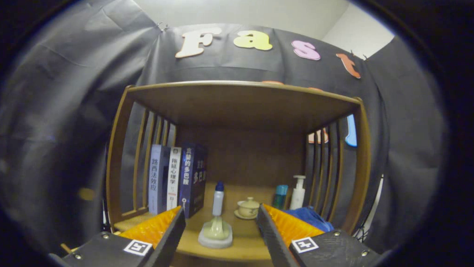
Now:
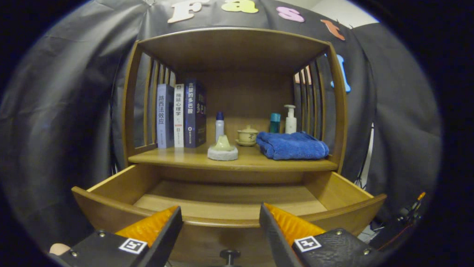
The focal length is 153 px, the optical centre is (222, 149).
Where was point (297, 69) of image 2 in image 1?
[312, 130]
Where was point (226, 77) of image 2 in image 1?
[232, 136]
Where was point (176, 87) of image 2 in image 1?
[172, 149]
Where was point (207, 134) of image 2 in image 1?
[204, 200]
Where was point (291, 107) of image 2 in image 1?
[300, 178]
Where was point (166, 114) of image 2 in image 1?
[159, 180]
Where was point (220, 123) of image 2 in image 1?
[219, 195]
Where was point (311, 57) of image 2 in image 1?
[333, 118]
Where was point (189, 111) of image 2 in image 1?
[185, 181]
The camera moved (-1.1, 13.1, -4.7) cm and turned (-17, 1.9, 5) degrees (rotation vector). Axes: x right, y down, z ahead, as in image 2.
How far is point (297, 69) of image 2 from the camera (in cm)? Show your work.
Match in image 1: (312, 130)
Lens distortion: too large to triangulate
Depth by eye ≈ 49.6 cm
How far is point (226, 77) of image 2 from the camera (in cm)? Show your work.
Match in image 1: (232, 136)
Lens distortion: too large to triangulate
Depth by eye ≈ 60.6 cm
